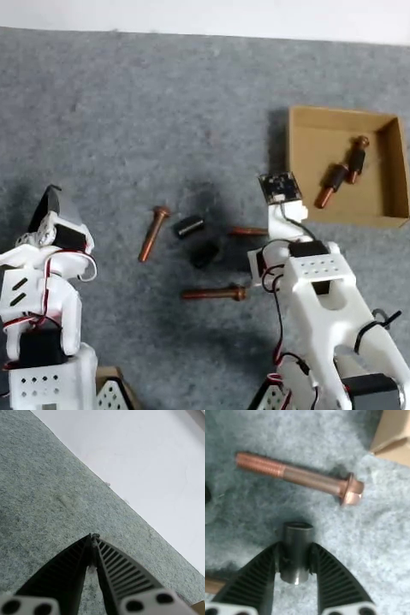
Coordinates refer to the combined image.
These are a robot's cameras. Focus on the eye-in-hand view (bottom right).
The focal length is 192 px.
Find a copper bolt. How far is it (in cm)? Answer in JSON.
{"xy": [299, 479], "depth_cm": 10.7}
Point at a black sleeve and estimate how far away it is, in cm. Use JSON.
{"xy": [297, 533], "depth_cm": 10.4}
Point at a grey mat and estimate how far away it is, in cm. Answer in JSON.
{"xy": [404, 538], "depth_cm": 11.8}
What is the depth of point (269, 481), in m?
0.114
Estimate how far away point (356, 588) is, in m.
0.087
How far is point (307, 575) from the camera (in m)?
0.112
